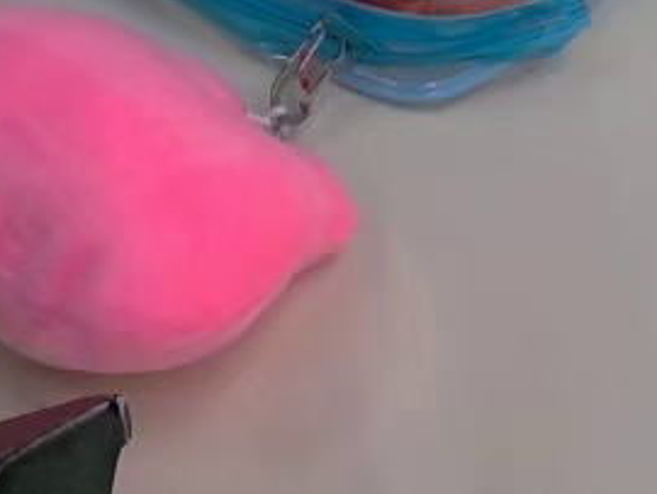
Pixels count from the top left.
[request] Where along the depth axis is the point at (186, 273), counting from the camera (millimetres)? A rough figure will do.
[reply] 167 millimeters
[request] Where along the depth axis is the point at (380, 368), counting from the camera (millimetres)? A rough figure will do.
[reply] 220 millimeters
[request] Where along the depth axis is the point at (251, 249), counting from the camera (millimetres)? A rough figure will do.
[reply] 177 millimeters
[request] Where along the depth axis is the point at (186, 312), counting from the camera (millimetres)? A rough figure will do.
[reply] 167 millimeters
[request] Where along the depth axis is the point at (344, 448), counting from the camera (millimetres)? A rough figure will do.
[reply] 207 millimeters
[request] Where along the depth axis is the point at (278, 208), counting from the camera (millimetres)? A rough figure will do.
[reply] 184 millimeters
